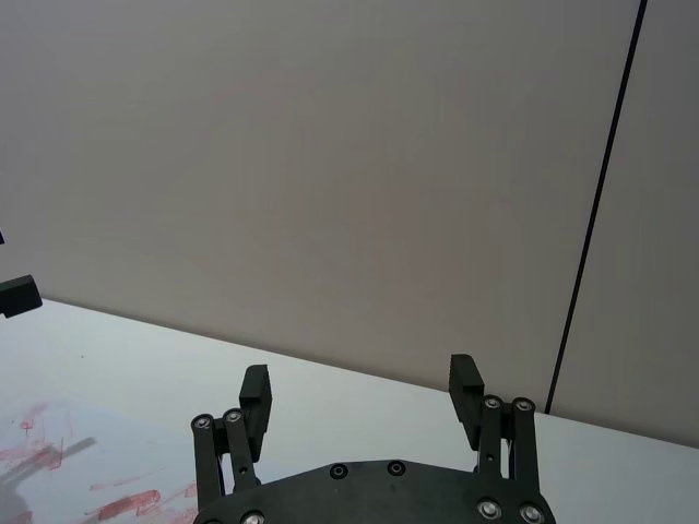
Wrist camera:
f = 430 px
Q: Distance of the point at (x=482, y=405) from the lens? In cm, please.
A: Approximately 14.3 cm
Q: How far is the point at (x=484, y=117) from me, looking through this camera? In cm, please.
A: Approximately 34.3 cm
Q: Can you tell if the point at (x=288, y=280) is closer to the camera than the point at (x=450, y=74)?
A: No
